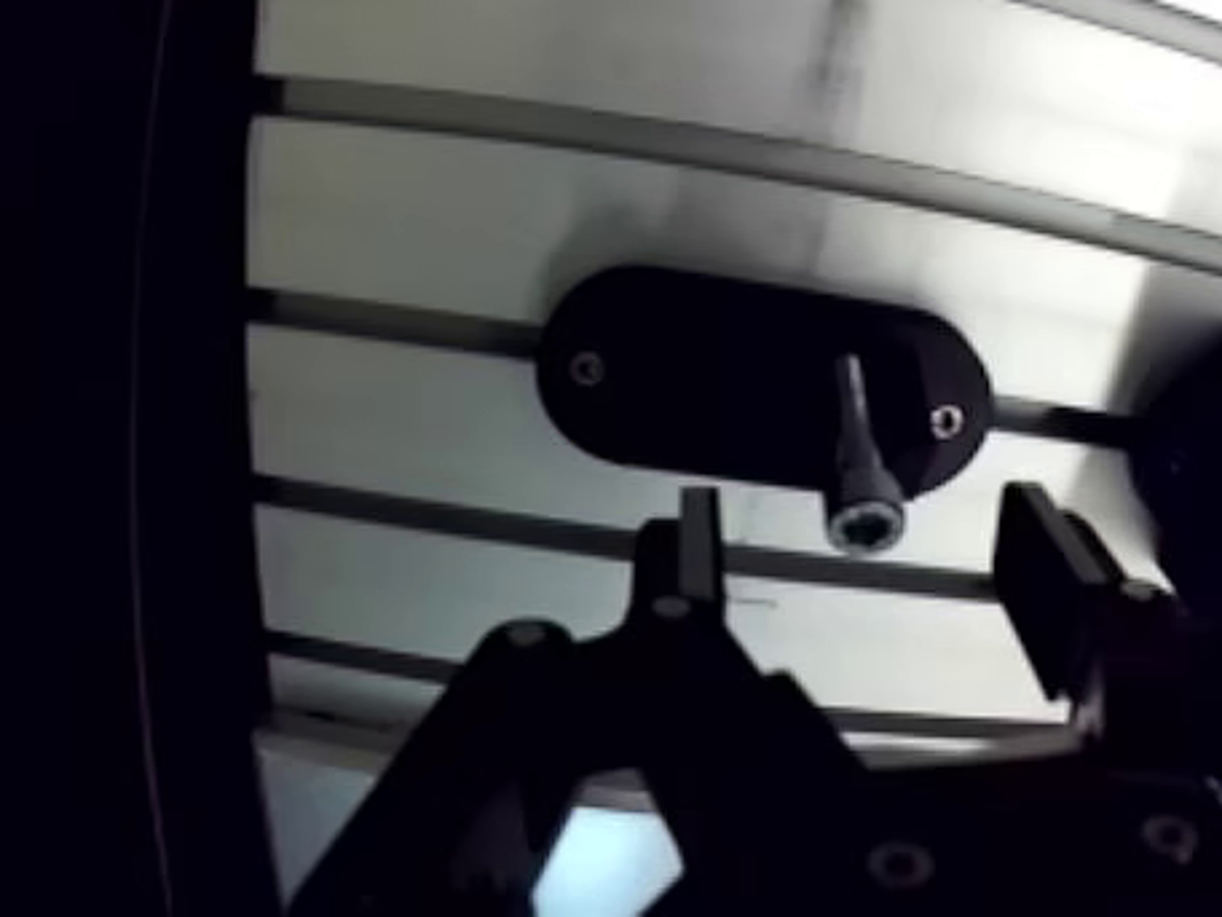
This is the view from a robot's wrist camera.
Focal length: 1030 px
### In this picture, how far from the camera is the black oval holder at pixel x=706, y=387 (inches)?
8.7 in

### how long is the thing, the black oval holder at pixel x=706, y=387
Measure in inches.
4.1 in

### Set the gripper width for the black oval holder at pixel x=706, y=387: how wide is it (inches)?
1.7 in

